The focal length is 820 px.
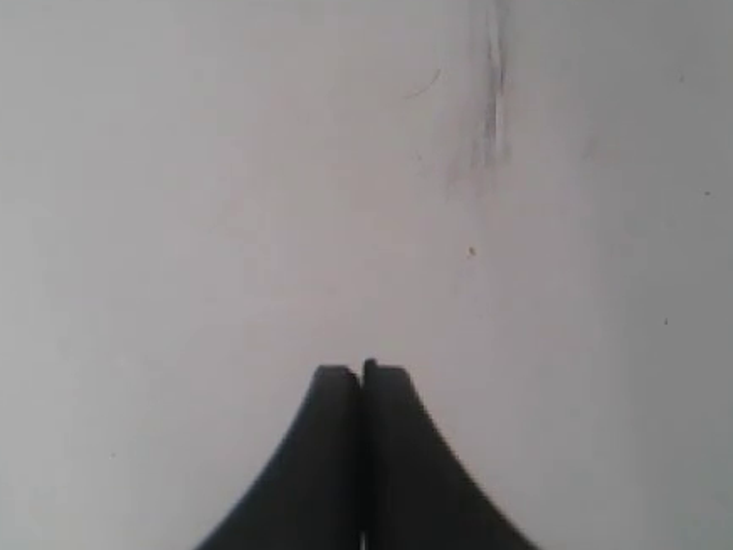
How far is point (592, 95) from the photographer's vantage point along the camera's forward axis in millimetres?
293

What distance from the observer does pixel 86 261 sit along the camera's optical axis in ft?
0.90

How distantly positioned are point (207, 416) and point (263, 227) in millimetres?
70

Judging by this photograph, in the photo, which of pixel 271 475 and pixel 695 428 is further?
pixel 695 428

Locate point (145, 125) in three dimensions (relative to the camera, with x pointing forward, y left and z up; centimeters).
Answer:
(26.7, 7.3, 4.9)

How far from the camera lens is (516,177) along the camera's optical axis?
0.29 meters

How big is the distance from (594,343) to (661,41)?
113 millimetres

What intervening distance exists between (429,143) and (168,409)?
13.0cm

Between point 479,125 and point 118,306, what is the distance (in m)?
0.14

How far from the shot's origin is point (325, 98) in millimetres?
276

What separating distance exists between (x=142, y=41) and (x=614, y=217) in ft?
0.58

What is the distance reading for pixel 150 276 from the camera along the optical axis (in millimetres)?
280

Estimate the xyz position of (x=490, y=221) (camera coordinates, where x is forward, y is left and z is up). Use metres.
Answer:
(0.297, -0.044, 0.019)

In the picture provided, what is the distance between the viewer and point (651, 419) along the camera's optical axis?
327 millimetres

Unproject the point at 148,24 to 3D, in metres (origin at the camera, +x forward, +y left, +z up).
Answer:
(0.260, 0.070, 0.080)

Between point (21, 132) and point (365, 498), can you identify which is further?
point (21, 132)

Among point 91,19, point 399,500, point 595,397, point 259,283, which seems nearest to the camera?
point 399,500

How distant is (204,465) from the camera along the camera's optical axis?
29.9 centimetres

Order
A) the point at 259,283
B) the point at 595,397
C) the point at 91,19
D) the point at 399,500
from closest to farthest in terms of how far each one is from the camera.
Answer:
the point at 399,500 → the point at 91,19 → the point at 259,283 → the point at 595,397

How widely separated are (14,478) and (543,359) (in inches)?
7.50

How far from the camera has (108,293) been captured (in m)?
0.28

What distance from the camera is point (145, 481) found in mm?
295

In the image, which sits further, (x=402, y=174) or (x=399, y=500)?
(x=402, y=174)
